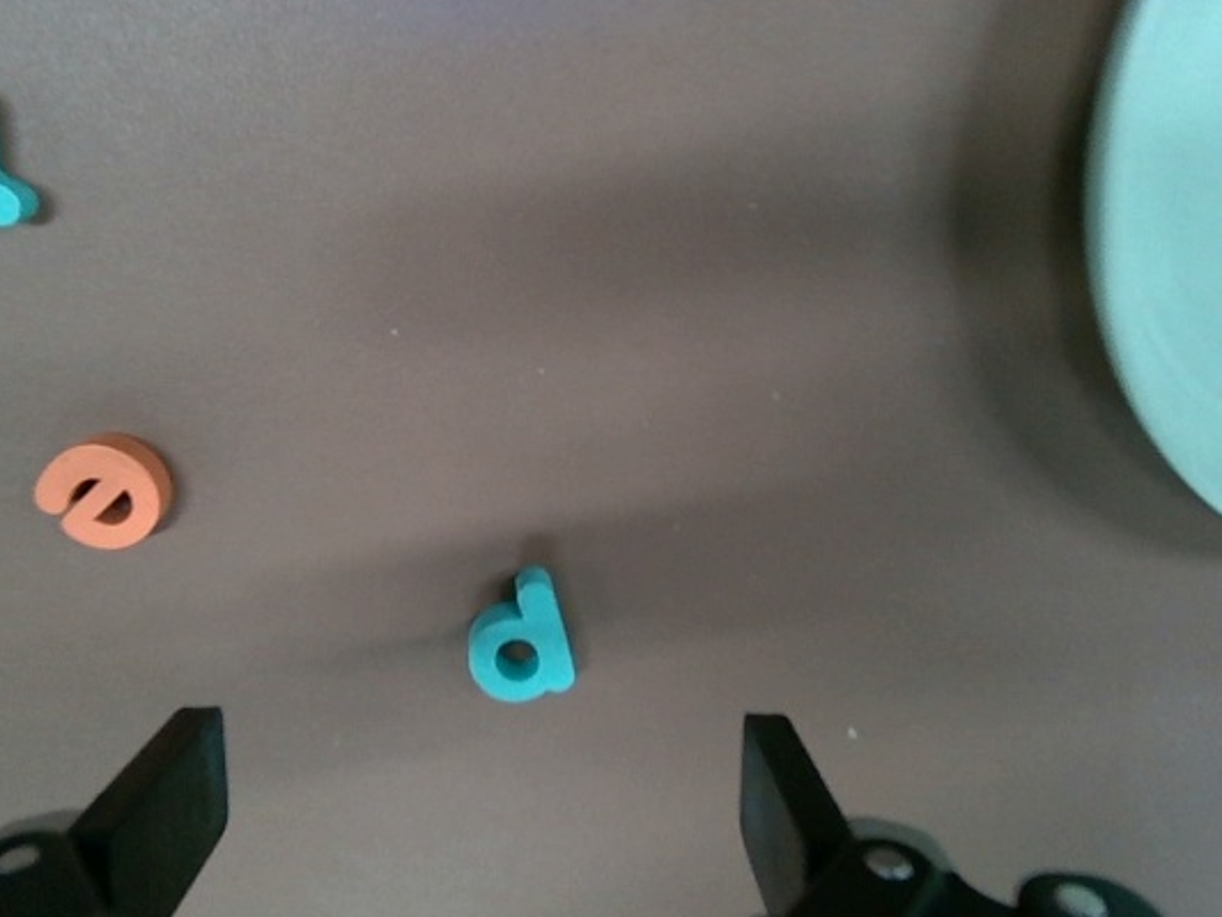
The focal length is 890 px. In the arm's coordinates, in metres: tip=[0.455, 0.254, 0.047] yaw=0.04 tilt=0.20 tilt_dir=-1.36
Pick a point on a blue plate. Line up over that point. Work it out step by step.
Blue plate: pixel (1184, 143)
Where the gripper would land: (494, 587)
Gap right in the picture ≈ 0.143 m
Gap up in the picture ≈ 0.102 m
Picture right, in the arm's axes = (cos(yaw), sin(yaw)) = (cos(0.04), sin(0.04)) = (0.999, 0.040)
Picture up, in the arm's axes = (-sin(yaw), cos(yaw)) = (-0.040, 0.999)
Move = gap right × picture right + gap up × picture up = 0.143 × (0.999, 0.040) + 0.102 × (-0.040, 0.999) = (0.139, 0.108) m
Target = tip + move = (0.455, 0.254) + (0.139, 0.108) = (0.594, 0.362) m
Length of the move = √(0.139² + 0.108²) = 0.176 m
Lined up already (within 0.02 m)? 0.176 ≥ 0.02, so no
